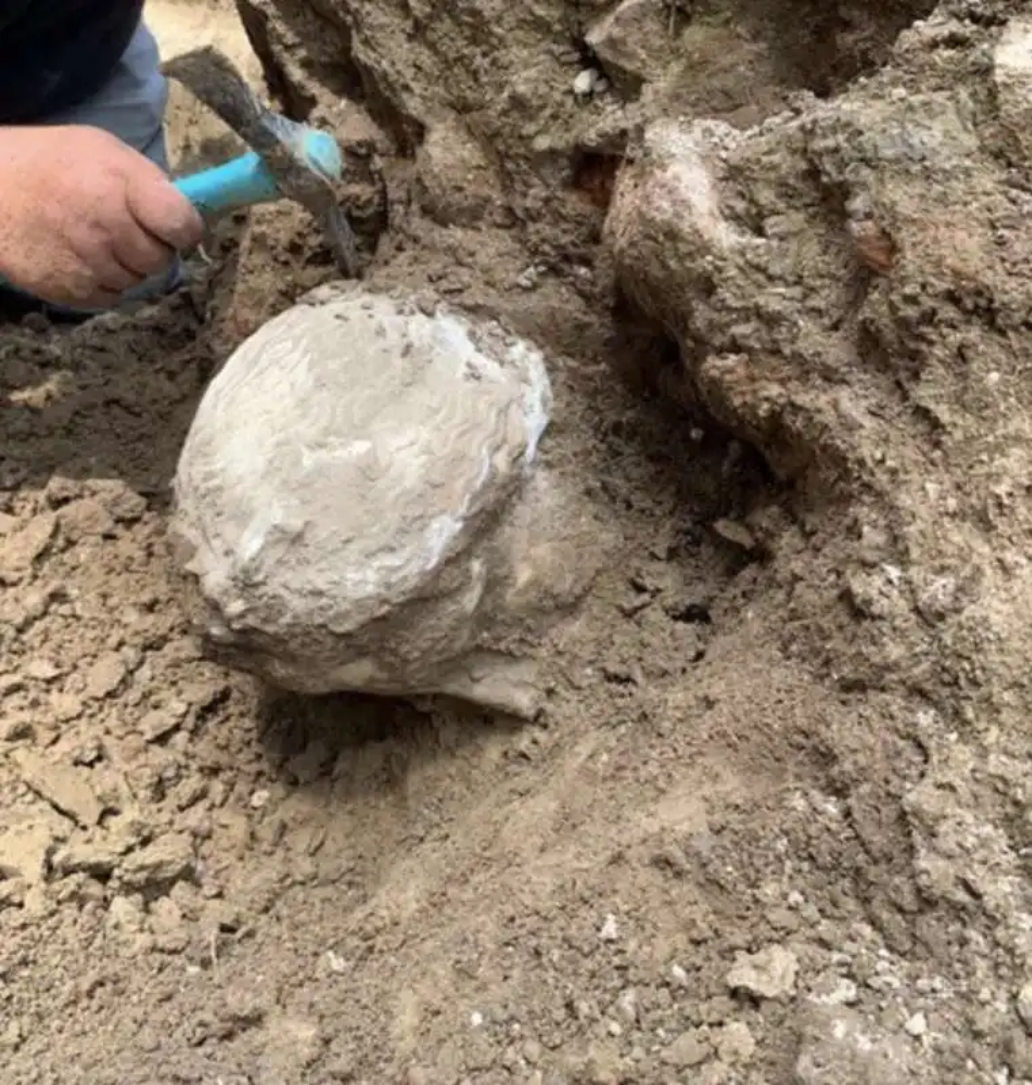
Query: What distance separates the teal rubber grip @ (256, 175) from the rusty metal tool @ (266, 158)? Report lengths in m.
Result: 0.05
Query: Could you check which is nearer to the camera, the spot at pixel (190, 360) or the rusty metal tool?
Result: rusty metal tool
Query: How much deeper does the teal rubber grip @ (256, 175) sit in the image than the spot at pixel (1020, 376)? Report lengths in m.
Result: 0.23
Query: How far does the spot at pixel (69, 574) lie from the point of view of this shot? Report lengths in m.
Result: 1.30
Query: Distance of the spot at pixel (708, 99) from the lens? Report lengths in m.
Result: 1.17
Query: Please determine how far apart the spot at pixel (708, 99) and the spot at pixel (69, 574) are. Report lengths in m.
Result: 0.54
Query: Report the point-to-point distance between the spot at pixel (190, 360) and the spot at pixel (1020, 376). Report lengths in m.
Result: 0.73
